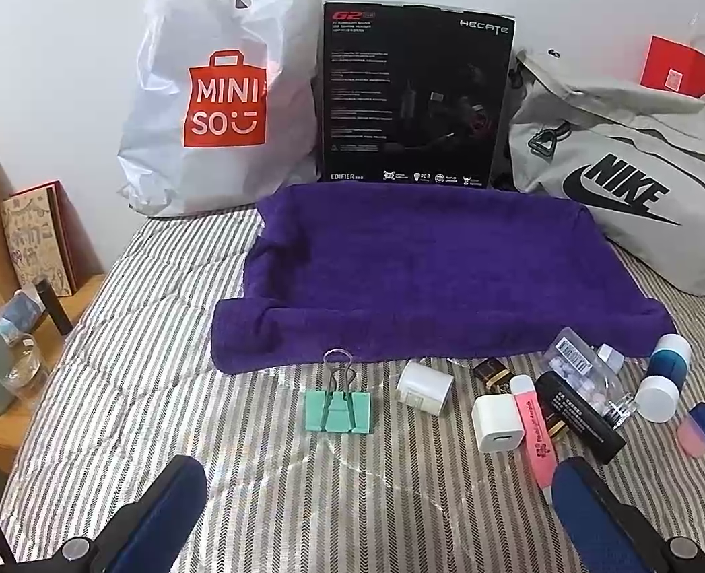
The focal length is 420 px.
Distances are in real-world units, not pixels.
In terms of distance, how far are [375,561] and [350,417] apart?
0.297 ft

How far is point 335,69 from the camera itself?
1.364 ft

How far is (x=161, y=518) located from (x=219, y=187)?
406mm

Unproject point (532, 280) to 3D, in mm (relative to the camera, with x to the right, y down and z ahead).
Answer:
(168, -9, 362)

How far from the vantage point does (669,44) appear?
0.368m

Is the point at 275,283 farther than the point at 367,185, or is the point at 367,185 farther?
the point at 367,185

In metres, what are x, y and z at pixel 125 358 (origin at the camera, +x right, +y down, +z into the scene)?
(-0.186, 0.053, 0.298)

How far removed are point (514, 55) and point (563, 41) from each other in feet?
0.293

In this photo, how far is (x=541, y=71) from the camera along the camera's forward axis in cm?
38.4

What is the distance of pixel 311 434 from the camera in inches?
9.73

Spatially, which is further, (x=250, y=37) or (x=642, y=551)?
(x=250, y=37)

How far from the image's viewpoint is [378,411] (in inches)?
10.24

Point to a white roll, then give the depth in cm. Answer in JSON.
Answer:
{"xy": [424, 387], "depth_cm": 24.5}

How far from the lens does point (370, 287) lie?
0.351 m

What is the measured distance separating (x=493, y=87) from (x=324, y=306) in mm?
319

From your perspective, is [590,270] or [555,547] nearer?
[555,547]

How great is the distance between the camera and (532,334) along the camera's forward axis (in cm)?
28.1

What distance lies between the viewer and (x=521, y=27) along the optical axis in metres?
0.433

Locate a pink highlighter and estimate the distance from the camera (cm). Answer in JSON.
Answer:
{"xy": [536, 431], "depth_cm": 22.4}

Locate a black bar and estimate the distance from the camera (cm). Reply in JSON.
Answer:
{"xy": [579, 417], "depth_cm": 23.4}

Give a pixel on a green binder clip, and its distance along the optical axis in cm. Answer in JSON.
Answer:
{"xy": [338, 409], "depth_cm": 24.7}

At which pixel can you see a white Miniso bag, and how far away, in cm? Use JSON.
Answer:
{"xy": [219, 89], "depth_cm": 36.3}

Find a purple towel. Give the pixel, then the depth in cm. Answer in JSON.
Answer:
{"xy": [434, 271], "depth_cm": 36.8}
